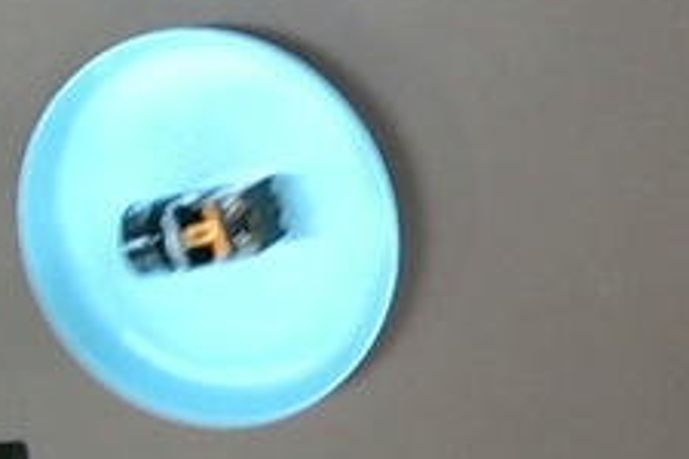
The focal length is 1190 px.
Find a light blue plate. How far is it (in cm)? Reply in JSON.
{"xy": [246, 341], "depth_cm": 55.4}
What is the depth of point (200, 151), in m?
0.543
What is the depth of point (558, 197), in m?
0.514
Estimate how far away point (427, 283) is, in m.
0.535
